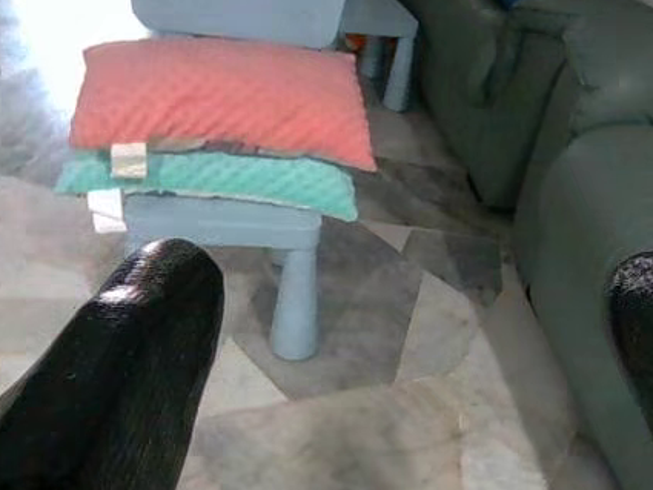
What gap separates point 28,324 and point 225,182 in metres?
0.458

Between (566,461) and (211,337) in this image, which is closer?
(211,337)

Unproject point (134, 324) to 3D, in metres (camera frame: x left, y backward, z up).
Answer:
(0.023, -0.077, -0.010)

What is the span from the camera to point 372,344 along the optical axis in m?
1.177

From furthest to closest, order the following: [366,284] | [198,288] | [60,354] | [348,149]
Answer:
[366,284] → [348,149] → [198,288] → [60,354]

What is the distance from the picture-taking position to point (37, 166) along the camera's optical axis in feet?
4.865

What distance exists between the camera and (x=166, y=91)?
90.1 centimetres

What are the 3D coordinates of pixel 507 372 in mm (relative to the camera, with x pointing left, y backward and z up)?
(-344, -1163, -241)

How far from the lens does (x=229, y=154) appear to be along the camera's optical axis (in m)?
0.944

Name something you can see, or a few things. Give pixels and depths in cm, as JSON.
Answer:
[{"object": "white tag", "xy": [128, 158], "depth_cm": 89.3}]

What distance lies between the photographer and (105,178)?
0.918 meters

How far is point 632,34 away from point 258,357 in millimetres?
857

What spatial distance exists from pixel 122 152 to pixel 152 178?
0.061m

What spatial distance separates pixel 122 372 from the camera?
70mm

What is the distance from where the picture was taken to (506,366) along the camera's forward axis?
117.7 cm

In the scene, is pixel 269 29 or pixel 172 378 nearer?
pixel 172 378

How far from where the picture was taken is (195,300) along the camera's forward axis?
0.307 feet

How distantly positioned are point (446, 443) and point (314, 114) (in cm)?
57.2
